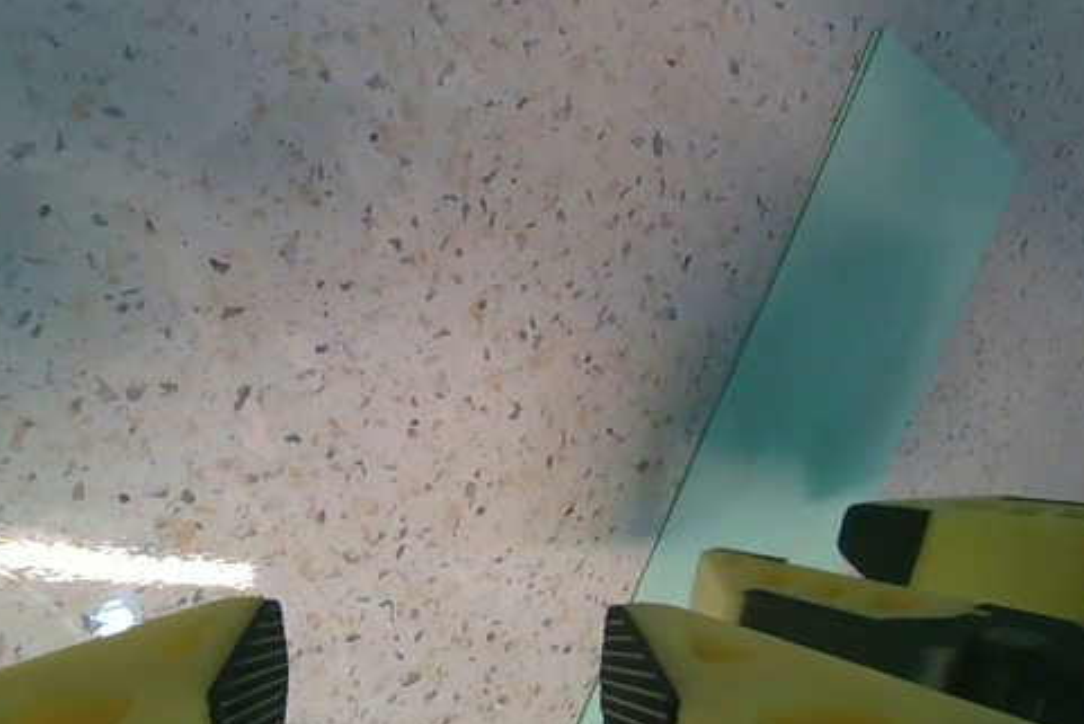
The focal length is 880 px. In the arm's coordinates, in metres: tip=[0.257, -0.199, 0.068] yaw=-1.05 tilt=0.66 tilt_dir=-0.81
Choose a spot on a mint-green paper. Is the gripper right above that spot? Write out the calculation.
Mint-green paper: at (895, 228)
Spot straight below the gripper: (221, 438)
Offset right in the picture ~ 0.195 m
Offset up in the picture ~ 0.008 m
Picture right, in the arm's axes = (cos(yaw), sin(yaw)) = (cos(-1.05), sin(-1.05)) = (0.498, -0.867)
Picture up, in the arm's axes = (-sin(yaw), cos(yaw)) = (0.867, 0.498)
Move = offset right * picture right + offset up * picture up = 0.195 * (0.498, -0.867) + 0.008 * (0.867, 0.498) = (0.104, -0.165) m
Target = tip + move = (0.257, -0.199) + (0.104, -0.165) = (0.361, -0.364) m
Distance to move = sqrt(0.104**2 + (-0.165)**2) = 0.195 m
Lined up (within 0.02 m)? 0.195 >= 0.02, so no
